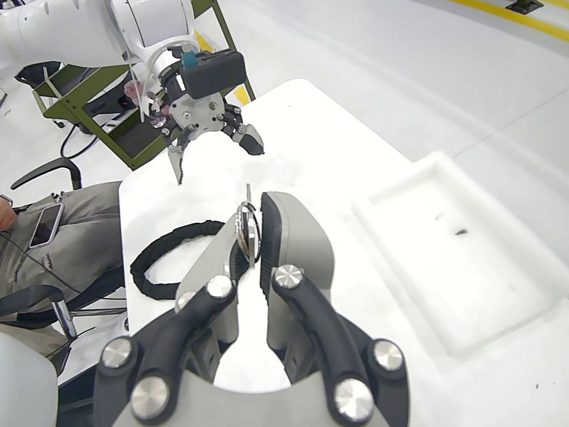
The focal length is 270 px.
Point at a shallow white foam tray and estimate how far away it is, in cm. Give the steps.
Location: (472, 267)
Endpoints: (412, 166), (518, 324)
Size in the image = √((518 − 412)² + (324 − 166)²) = 190 px
Physical size ≈ 24.9 cm
Depth = focal length × physical size / size in the image = 270 × 24.9 / 190 = 35.4 cm
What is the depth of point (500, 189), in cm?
101.2
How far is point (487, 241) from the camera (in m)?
0.36
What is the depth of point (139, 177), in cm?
72.5
